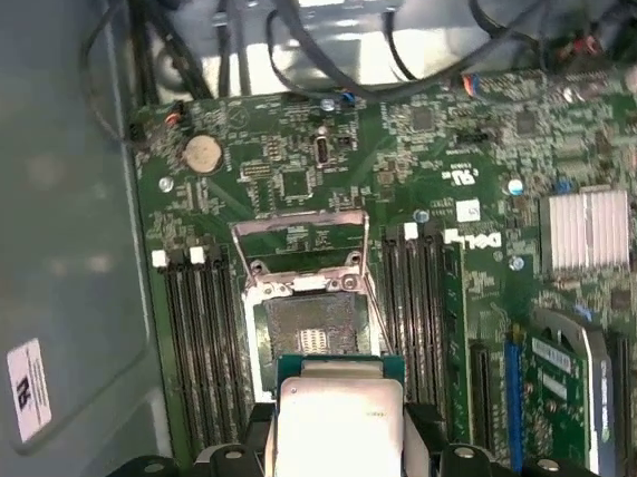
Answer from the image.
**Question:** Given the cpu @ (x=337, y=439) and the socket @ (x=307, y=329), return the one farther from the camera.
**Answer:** The socket

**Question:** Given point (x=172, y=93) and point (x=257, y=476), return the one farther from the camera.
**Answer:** Point (x=172, y=93)

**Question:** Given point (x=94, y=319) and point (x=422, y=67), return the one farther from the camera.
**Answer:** Point (x=422, y=67)

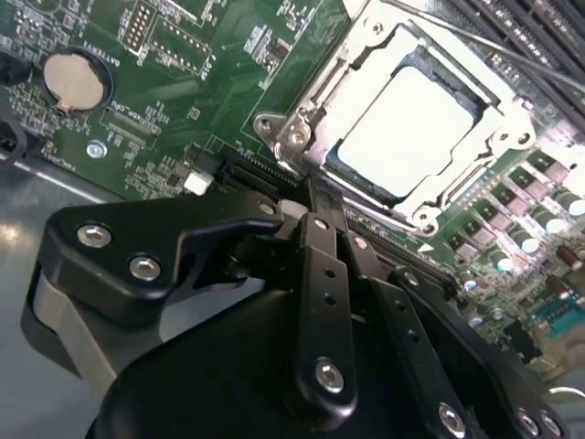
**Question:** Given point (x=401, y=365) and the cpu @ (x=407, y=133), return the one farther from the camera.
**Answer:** The cpu @ (x=407, y=133)

